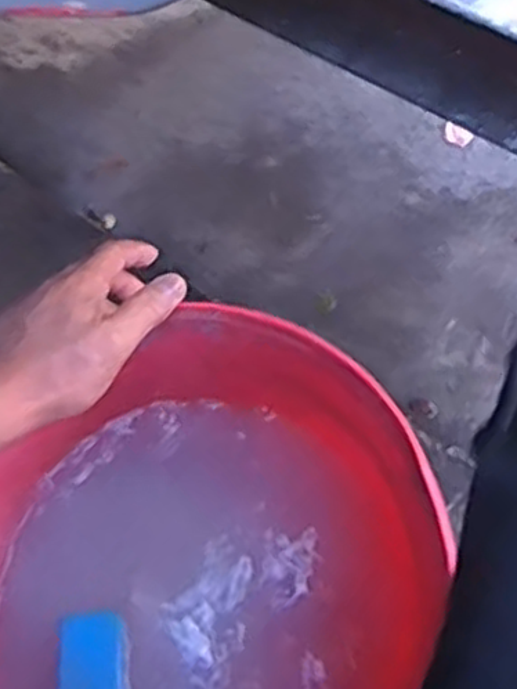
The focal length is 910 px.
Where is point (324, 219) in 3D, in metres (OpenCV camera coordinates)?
(0.082, -0.156, 1.114)

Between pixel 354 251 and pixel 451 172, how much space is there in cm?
16.0

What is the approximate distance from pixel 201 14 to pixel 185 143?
9.78 inches

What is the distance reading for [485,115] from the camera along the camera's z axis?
0.727 meters

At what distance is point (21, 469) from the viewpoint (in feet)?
2.146

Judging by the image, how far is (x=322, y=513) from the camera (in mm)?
660

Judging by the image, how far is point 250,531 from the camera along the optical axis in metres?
0.664

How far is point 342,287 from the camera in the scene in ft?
3.770

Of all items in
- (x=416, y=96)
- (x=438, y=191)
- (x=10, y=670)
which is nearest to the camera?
(x=10, y=670)

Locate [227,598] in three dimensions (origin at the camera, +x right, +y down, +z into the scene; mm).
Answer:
(-21, 168, 645)

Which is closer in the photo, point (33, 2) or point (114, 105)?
point (33, 2)

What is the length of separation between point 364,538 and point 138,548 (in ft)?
0.521

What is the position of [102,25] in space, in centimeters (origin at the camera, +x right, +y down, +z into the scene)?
(-22.5, -46.0, 126.2)

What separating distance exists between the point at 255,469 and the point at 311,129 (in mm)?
621

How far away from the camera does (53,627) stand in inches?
25.48

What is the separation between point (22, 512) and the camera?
0.678 meters

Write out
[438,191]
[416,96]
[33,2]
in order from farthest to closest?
1. [438,191]
2. [416,96]
3. [33,2]

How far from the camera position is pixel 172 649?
2.055 feet

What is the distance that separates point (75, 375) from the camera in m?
0.515

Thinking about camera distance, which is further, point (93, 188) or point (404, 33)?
point (93, 188)

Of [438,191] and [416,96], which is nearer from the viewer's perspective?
[416,96]

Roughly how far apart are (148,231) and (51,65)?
1.079 feet

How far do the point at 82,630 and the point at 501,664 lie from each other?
433 millimetres
